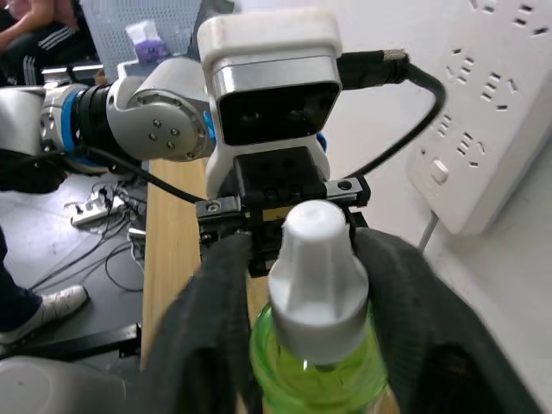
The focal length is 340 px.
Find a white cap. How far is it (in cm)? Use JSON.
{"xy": [316, 278], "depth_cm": 8.2}
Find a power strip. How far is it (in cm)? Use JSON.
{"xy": [470, 159], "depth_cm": 23.1}
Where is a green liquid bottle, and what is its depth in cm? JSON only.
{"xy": [316, 361], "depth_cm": 9.1}
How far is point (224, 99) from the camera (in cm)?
11.8
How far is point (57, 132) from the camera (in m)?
0.244
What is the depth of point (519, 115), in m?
0.190
